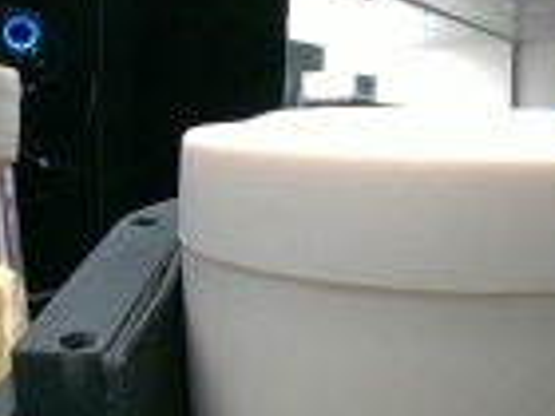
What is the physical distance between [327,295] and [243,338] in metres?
0.010

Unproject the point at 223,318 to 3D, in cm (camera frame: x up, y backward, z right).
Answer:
(-1.0, -7.6, -0.4)

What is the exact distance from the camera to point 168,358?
0.084m

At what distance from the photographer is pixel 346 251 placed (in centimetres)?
6.6

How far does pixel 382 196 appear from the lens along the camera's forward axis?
2.52 inches

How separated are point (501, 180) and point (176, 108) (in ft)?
4.974

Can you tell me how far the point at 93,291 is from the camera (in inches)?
3.30

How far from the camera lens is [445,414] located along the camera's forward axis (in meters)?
0.066

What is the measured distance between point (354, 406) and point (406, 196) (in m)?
0.018

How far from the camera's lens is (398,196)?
64mm

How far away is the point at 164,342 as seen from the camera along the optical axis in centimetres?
8.3

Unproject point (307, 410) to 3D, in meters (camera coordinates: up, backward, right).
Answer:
(-0.016, -0.071, 0.003)

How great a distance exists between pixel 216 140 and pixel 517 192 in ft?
0.089

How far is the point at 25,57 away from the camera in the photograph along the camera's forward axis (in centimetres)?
140.5

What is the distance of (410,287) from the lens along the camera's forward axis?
64mm

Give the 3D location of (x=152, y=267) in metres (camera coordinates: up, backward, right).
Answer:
(-0.006, -0.089, -0.012)
